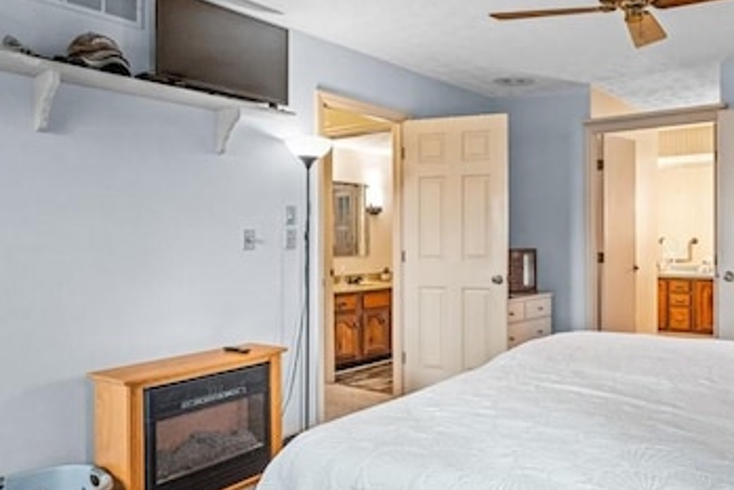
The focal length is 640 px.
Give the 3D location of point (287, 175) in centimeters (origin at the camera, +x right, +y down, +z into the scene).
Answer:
(-44, -41, 389)

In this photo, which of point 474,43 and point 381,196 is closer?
point 474,43

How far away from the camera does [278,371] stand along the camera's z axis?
11.3ft

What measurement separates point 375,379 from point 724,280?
2916 millimetres

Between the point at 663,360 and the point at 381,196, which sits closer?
the point at 663,360

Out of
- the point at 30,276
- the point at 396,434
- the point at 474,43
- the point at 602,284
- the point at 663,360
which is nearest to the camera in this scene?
the point at 396,434

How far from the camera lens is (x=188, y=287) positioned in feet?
11.3

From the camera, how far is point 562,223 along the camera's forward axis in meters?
5.20

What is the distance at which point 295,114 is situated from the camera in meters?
3.84

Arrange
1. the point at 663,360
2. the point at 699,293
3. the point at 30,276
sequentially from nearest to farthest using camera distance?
1. the point at 663,360
2. the point at 30,276
3. the point at 699,293

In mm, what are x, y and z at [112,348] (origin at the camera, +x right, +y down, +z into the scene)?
(-1133, 472, 3164)

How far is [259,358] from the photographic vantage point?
3.31 metres

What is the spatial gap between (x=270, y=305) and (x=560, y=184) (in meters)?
2.74

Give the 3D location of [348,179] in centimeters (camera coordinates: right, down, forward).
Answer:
(-15, -65, 651)

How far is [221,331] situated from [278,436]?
0.64 metres

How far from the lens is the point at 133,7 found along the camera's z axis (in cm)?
322

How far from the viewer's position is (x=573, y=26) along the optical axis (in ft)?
11.8

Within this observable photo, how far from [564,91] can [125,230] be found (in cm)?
362

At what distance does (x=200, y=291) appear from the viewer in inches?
138

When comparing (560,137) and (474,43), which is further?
(560,137)

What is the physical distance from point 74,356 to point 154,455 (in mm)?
564

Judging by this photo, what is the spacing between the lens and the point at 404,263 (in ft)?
15.7

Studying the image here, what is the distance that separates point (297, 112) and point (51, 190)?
4.85ft
